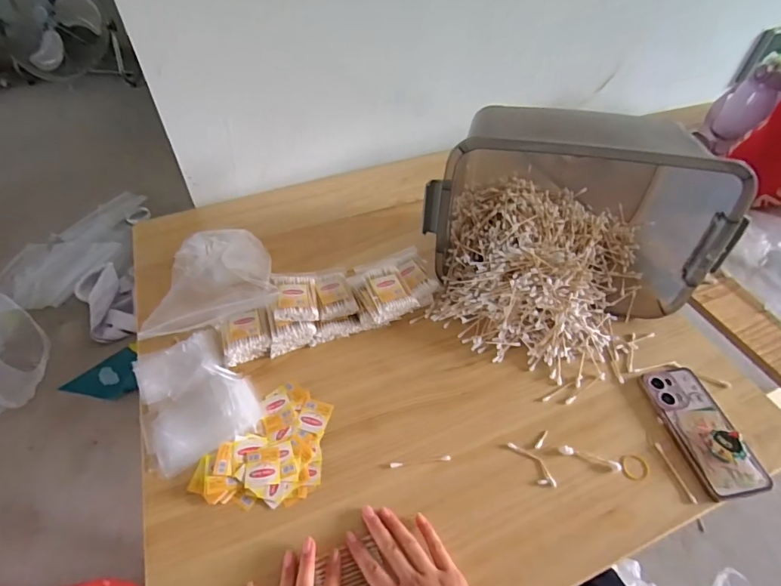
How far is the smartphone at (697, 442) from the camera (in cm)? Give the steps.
Edge pixels: (658, 369), (746, 495)
Physical size across the line of sight ≈ 19.3 cm
Apparent size = √((746 - 658)² + (495 - 369)²) = 154 px
Focal length ≈ 430 px
Depth = focal length · physical size / apparent size = 430 · 19.3 / 154 = 53.9 cm
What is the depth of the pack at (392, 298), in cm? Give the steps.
Edge pixels: (379, 270), (398, 318)
Physical size across the line of sight ≈ 7.4 cm
Apparent size = √((398 - 379)² + (318 - 270)²) = 52 px
Depth = focal length · physical size / apparent size = 430 · 7.4 / 52 = 61.2 cm
